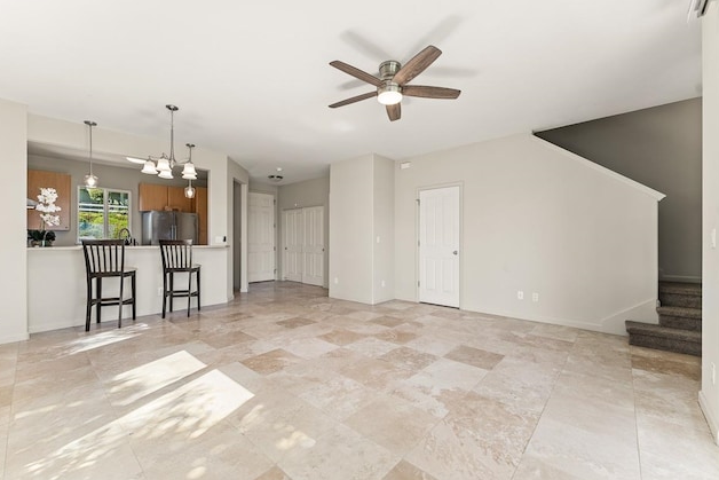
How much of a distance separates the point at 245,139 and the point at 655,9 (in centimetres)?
469

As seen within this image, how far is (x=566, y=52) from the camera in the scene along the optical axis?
2598 millimetres

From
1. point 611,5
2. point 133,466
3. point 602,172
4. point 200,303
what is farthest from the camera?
point 200,303

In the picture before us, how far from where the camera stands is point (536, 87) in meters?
3.19

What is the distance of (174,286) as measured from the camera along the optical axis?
4.99m

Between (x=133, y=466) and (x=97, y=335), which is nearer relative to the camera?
(x=133, y=466)

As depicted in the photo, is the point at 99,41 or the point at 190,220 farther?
the point at 190,220

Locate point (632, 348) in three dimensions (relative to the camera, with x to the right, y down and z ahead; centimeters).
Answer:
(298, 119, 333)

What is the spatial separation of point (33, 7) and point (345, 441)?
11.6ft

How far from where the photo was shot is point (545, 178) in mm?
4355

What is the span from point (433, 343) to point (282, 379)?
1.77 metres

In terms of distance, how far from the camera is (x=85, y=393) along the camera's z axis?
2311 millimetres

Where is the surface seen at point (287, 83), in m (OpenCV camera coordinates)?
(-0.73, -1.59, 3.08)

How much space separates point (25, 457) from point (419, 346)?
9.92ft

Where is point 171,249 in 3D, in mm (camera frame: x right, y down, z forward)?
(-2953, 145, 4749)

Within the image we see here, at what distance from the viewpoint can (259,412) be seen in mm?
2065

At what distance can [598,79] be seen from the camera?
10.0 feet

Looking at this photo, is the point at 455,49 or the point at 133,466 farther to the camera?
the point at 455,49

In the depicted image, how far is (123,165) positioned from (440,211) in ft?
20.1

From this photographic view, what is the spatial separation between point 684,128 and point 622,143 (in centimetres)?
63

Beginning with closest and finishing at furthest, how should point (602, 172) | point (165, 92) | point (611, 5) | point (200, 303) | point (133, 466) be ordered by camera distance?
1. point (133, 466)
2. point (611, 5)
3. point (165, 92)
4. point (602, 172)
5. point (200, 303)

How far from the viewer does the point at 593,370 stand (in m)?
2.79

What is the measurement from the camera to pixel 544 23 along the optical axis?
2.25 meters
